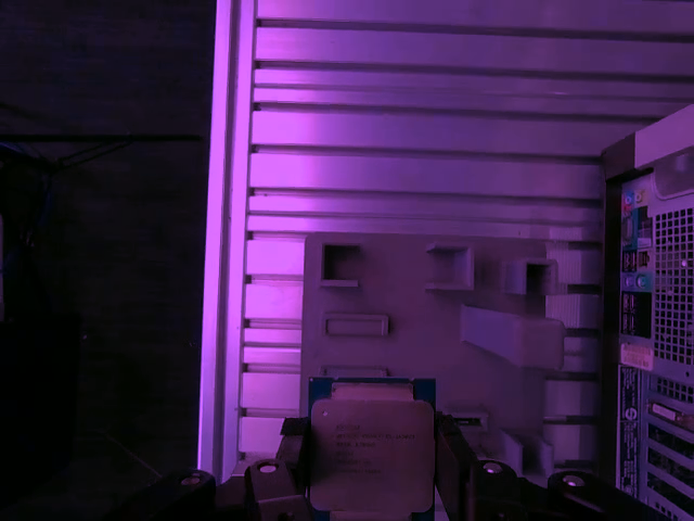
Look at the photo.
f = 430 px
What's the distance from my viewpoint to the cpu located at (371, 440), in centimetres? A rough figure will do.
15 cm
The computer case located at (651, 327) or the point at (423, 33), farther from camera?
the point at (423, 33)
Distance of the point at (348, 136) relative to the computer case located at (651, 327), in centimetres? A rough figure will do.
30 cm
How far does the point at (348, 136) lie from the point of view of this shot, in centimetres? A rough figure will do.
40 cm
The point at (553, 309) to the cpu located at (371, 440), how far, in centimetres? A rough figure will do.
31 cm
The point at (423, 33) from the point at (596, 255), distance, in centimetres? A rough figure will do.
26 cm
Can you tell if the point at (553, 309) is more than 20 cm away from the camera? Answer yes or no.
yes
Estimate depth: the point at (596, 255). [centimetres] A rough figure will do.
39 cm
